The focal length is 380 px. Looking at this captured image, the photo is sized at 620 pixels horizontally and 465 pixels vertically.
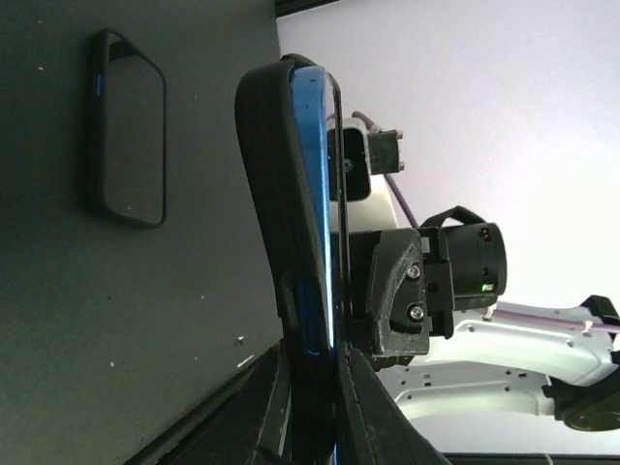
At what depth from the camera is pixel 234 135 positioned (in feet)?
1.700

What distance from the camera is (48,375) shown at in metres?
0.220

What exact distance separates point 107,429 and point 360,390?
0.850 feet

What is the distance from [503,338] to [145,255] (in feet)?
1.055

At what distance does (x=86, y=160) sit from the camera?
0.265 meters

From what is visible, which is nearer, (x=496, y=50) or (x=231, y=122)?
(x=231, y=122)

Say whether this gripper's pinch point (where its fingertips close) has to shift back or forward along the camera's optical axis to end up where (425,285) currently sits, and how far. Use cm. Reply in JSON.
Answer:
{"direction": "forward", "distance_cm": 12.0}

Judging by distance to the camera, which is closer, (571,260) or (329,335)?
(329,335)

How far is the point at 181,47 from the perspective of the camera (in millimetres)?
408

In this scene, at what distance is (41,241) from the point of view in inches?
8.85

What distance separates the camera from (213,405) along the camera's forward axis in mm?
385

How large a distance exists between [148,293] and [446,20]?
0.795 m

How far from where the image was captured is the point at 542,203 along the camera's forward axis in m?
0.737

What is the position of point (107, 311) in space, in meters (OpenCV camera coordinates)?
(-0.144, 0.054, 0.267)

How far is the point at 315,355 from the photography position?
0.275ft

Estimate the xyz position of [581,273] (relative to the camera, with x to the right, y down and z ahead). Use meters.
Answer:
(0.520, 0.073, 0.723)

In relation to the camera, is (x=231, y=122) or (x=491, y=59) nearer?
(x=231, y=122)

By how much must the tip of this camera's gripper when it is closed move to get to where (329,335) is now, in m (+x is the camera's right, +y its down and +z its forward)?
(0.003, -0.011, -0.012)

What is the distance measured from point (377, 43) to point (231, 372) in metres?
0.728

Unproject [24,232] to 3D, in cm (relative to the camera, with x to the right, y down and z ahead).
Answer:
(-16.4, -0.2, 21.6)

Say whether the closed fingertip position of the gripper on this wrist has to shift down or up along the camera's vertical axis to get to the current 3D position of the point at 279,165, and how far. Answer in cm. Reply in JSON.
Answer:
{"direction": "up", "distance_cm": 4.7}

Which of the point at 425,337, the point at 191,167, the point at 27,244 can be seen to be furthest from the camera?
the point at 191,167

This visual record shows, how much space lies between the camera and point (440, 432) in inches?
31.15

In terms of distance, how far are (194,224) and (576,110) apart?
2.445 ft

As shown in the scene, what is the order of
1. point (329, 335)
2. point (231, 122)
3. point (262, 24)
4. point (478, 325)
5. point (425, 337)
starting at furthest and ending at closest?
point (262, 24) > point (231, 122) > point (478, 325) > point (425, 337) > point (329, 335)

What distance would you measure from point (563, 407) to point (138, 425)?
1.341 ft

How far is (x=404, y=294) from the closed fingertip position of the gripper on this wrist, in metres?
0.106
